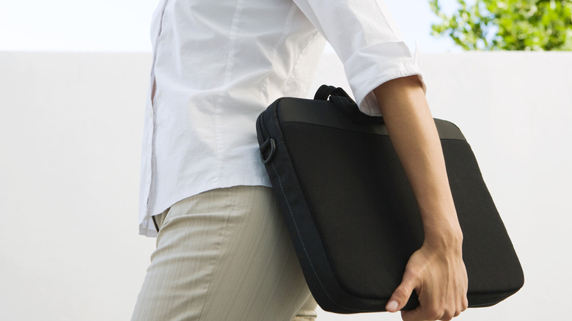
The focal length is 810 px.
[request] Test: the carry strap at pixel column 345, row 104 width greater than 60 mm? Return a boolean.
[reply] False
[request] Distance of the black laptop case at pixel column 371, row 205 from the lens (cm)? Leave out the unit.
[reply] 114.6
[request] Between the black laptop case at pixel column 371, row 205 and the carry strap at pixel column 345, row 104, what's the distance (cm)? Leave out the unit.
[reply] 16.0
